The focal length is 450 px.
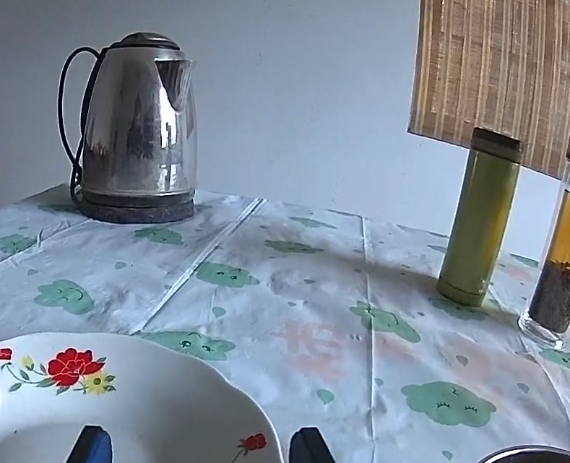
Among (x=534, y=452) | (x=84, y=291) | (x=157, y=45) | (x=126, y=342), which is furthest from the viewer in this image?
(x=157, y=45)

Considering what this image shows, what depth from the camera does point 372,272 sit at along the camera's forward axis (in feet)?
1.605

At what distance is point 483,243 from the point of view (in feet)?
1.447

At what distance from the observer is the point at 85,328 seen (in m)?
0.288

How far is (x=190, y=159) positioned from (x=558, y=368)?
501mm

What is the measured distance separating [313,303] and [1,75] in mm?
2205

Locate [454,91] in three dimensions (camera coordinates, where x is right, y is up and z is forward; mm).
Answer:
(704, 593, 1675)

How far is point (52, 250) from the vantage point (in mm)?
417

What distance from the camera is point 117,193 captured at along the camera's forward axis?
528mm

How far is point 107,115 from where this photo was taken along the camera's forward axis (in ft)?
1.725

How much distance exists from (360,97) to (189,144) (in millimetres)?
1269

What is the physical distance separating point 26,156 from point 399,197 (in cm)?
175.6

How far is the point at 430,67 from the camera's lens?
5.465ft

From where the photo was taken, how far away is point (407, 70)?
1638 mm

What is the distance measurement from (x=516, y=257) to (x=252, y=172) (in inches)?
50.17

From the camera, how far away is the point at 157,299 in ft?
1.137

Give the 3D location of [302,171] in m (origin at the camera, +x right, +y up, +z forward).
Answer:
(0.074, 0.244, 1.798)

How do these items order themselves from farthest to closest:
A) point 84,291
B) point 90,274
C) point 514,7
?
1. point 514,7
2. point 90,274
3. point 84,291

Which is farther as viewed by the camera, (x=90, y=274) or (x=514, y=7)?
(x=514, y=7)

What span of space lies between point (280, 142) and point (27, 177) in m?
1.275

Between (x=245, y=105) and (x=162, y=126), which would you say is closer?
(x=162, y=126)

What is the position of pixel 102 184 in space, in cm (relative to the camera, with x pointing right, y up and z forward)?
(-23.0, 6.7, 53.5)

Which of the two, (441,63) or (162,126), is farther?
(441,63)
